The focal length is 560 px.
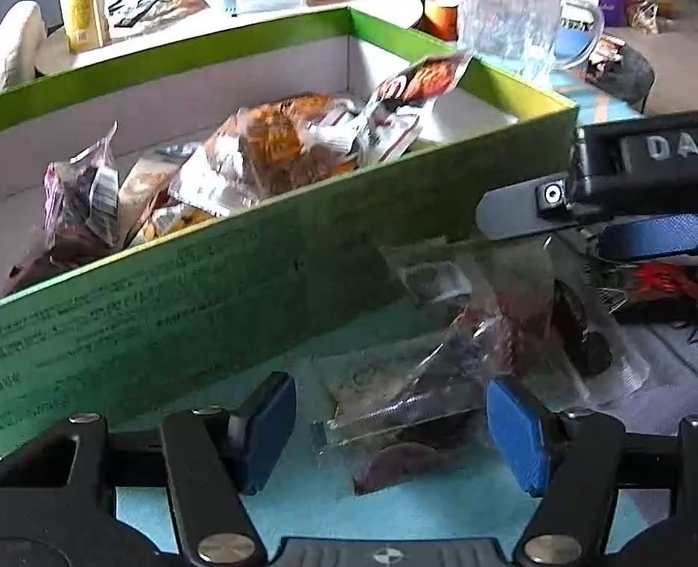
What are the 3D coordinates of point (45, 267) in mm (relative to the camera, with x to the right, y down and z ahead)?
(-127, -5, 209)

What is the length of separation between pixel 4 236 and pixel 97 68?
0.11m

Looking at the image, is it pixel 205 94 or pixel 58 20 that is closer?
pixel 205 94

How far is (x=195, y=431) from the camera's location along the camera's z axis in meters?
0.10

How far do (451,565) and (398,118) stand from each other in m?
0.22

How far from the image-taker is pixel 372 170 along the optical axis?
7.33 inches

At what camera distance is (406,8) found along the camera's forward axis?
947 millimetres

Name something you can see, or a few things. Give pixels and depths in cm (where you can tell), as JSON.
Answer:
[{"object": "green box", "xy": [209, 307], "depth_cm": 18.2}, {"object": "clear glass jug", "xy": [510, 6]}, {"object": "cluttered round table", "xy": [165, 20], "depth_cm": 93.5}, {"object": "clear snack packet", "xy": [424, 390]}]

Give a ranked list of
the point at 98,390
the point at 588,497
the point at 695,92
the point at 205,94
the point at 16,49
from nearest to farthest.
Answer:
the point at 588,497 → the point at 98,390 → the point at 205,94 → the point at 16,49 → the point at 695,92

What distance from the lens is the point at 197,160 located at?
8.44 inches

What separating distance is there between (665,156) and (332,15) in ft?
0.96

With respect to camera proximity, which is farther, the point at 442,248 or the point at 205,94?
the point at 205,94

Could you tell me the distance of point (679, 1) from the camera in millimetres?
3133

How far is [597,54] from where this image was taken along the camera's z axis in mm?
965

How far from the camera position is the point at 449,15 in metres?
0.94

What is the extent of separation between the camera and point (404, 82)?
0.899 feet

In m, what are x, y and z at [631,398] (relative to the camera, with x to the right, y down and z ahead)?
(0.107, 0.045, 0.190)

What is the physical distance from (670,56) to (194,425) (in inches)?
109.48
